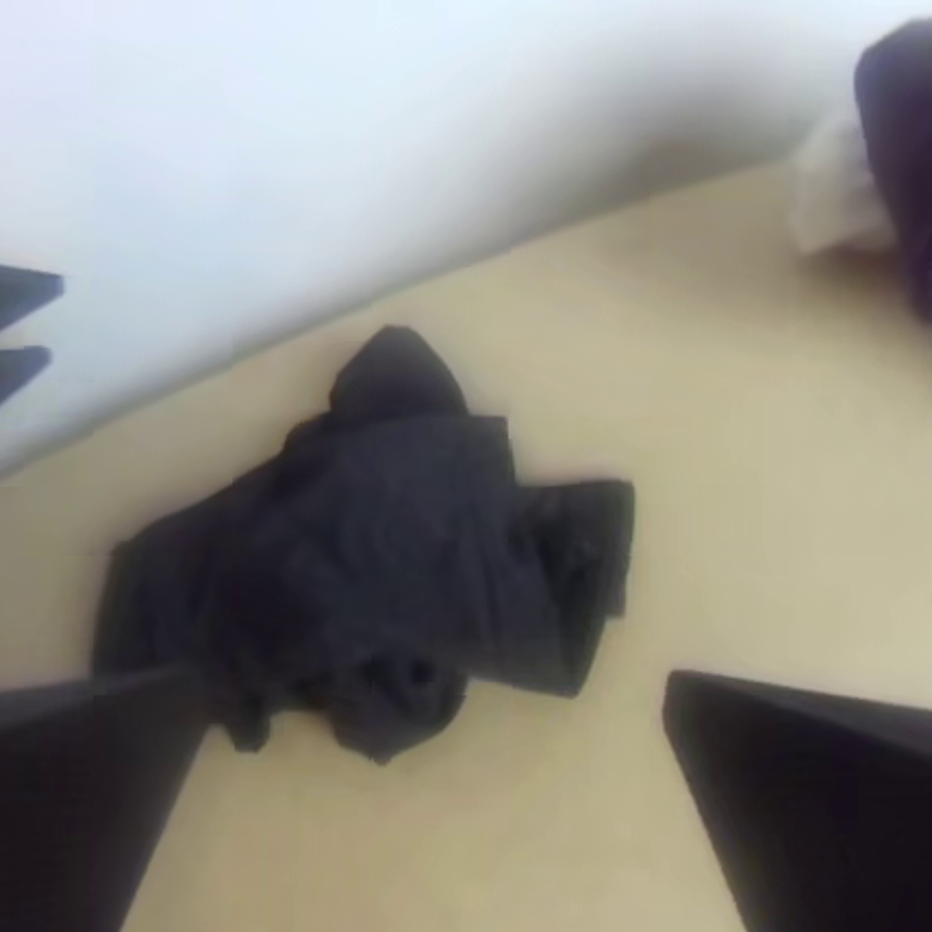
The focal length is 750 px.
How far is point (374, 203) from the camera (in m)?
0.624
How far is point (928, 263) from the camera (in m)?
0.251
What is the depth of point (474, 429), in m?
0.414
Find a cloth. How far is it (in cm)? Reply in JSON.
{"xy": [379, 576], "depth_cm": 37.5}
